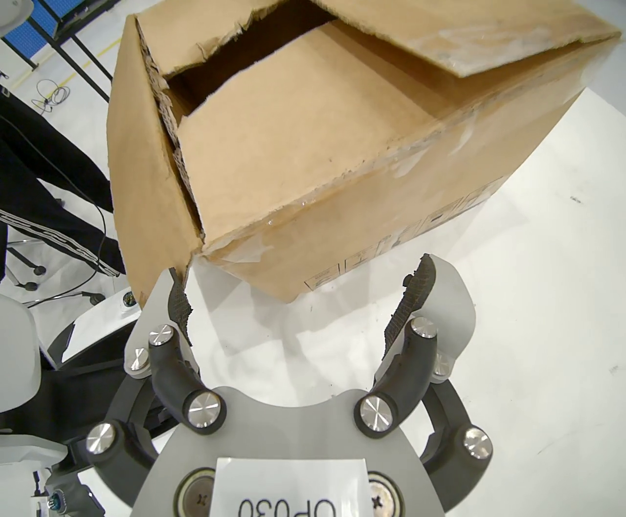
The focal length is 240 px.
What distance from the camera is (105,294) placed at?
1.221m

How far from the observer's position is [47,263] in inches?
56.29

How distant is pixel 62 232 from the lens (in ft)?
2.598

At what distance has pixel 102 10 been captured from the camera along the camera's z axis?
828mm

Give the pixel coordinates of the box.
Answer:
[303,146]
